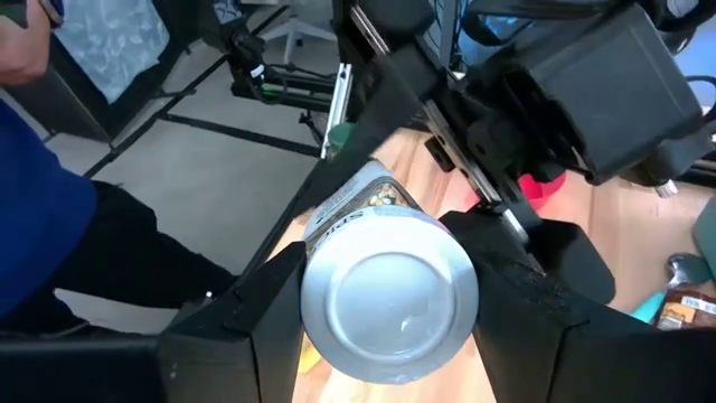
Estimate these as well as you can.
Distance from the point at (265, 181) to the point at (181, 81), in m?
1.26 m.
Has the point at (623, 320) got more than 0.14 m of space between it and the camera? Return a boolean.
False
Please report the distance between the lens and the point at (265, 181). [m]
1.72 m.
Depth of the point at (181, 81) from the viewer, in m?
2.45 m.
Out of the point at (584, 277) and the point at (243, 157), which one is the farther away?
The point at (243, 157).
So which is further, the point at (190, 34) or the point at (150, 91)?
The point at (190, 34).
Measure the point at (623, 320) to the point at (150, 91), straight line. [m]
2.68 m.
